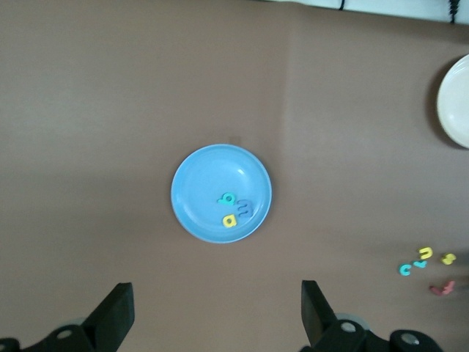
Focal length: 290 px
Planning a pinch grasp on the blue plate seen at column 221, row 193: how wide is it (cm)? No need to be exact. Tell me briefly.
Around 20 cm, I'd say.
